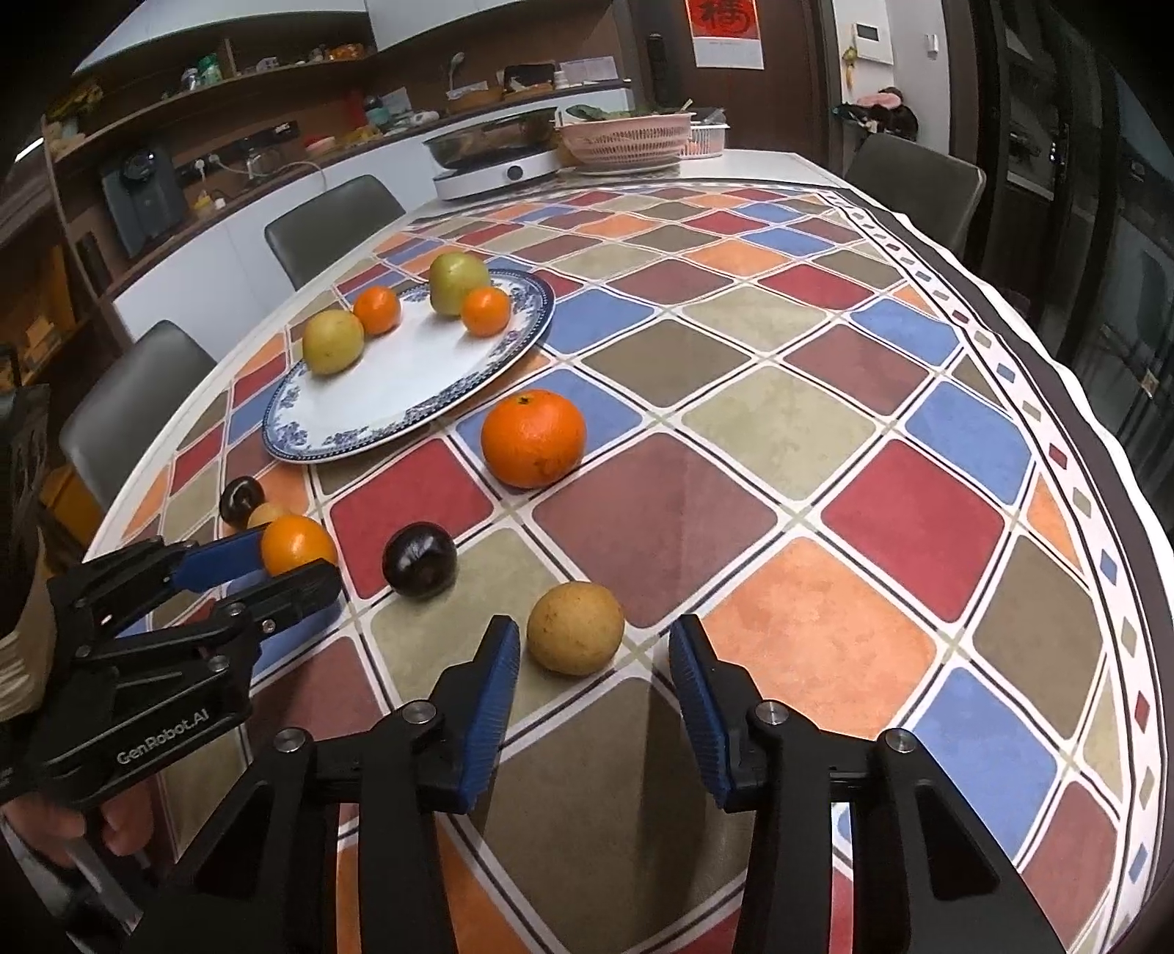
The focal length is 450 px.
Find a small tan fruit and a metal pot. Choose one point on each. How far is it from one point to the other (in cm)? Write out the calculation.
Small tan fruit: at (577, 621), depth ≈ 11.7 cm
Metal pot: at (499, 140), depth ≈ 56.8 cm
Offset across the image ≈ 66.7 cm
Depth offset = 56.8 − 11.7 = 45.1 cm
Distance = √(offset across the image² + depth offset²) = √(66.7² + 45.1²) = 80.5 cm
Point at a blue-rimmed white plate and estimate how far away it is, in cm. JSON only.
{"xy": [425, 365], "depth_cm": 26.2}
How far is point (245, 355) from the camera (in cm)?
39.8
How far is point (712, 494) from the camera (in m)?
0.166
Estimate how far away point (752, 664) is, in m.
0.123
